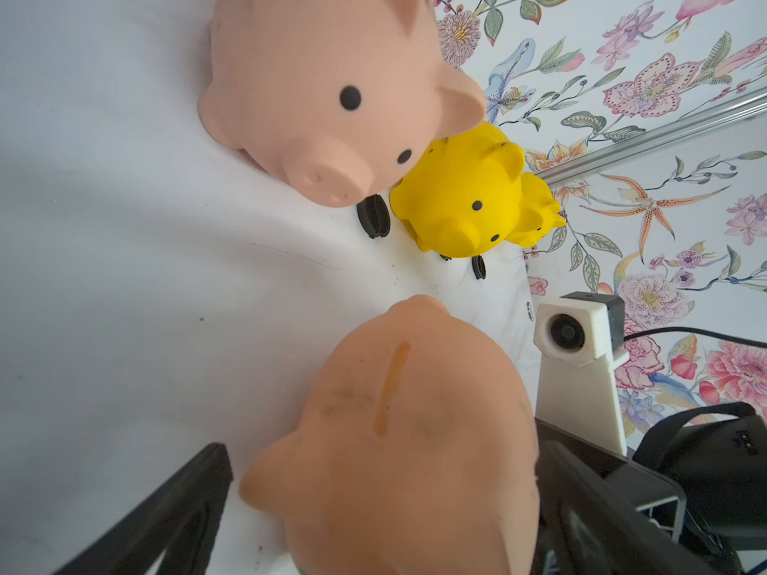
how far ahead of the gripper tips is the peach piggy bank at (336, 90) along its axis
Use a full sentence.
Counting only the direction the gripper points, the peach piggy bank at (336, 90) is ahead of the jaw tips by 0.061 m.
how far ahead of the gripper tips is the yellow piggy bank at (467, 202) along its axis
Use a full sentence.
Counting only the direction the gripper points, the yellow piggy bank at (467, 202) is ahead of the jaw tips by 0.175 m.
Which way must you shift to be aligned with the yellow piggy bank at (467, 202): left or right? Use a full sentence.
With the gripper as reference, the yellow piggy bank at (467, 202) sits to the right.
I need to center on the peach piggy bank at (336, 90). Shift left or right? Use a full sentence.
Compared with the jaws, the peach piggy bank at (336, 90) is off to the left.
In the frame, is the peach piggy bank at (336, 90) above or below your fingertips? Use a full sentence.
The peach piggy bank at (336, 90) appears above the fingertips in the frame.
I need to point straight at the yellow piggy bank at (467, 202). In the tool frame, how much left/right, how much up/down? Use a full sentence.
Move the gripper 0.061 m to the right and 0.029 m up.
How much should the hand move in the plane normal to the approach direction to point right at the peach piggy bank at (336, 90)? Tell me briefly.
Go 0.016 m to the left and 0.092 m up.
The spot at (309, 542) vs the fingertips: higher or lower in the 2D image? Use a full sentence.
In the 2D image, the spot at (309, 542) appears lower than the fingertips.
